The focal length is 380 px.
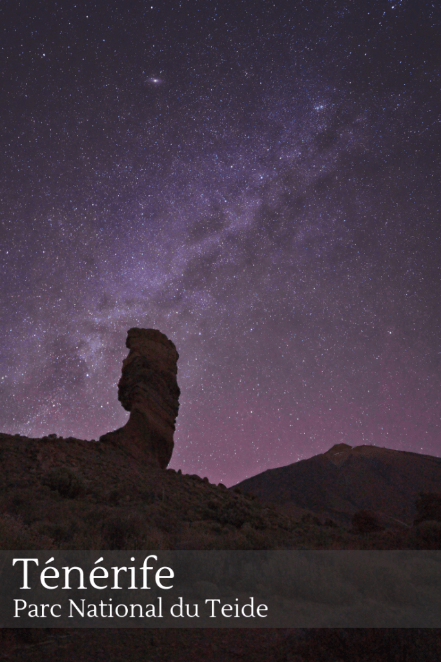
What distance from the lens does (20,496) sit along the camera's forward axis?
38.0 feet

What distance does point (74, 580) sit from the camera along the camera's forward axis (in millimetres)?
5352

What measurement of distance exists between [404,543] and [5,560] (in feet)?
38.1

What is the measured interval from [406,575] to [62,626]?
6.81 m

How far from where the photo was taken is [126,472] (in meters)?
17.8

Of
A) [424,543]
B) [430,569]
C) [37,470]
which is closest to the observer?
[430,569]

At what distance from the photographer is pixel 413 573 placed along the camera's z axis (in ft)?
27.0

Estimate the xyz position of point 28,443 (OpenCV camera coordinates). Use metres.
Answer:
(-9.04, 5.29, 17.88)

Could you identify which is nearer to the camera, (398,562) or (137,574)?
(137,574)

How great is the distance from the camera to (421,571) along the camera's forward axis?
27.3 ft

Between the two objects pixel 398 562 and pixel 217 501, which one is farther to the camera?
pixel 217 501

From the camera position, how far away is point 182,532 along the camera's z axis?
10969 mm

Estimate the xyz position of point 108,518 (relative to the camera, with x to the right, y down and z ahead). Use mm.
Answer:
(-2599, 4364, 8852)

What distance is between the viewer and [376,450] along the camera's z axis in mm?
70500

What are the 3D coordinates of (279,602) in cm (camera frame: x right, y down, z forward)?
(96, 445, 625)

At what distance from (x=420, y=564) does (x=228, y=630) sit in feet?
20.3

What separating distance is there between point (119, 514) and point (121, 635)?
532cm

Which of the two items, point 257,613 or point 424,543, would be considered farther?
point 424,543

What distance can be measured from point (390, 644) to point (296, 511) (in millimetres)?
27705

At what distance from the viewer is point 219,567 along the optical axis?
6.97 m

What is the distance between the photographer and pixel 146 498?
15.3m

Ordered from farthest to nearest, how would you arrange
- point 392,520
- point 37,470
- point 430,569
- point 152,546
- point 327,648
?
point 392,520
point 37,470
point 430,569
point 152,546
point 327,648

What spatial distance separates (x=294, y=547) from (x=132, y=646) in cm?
644
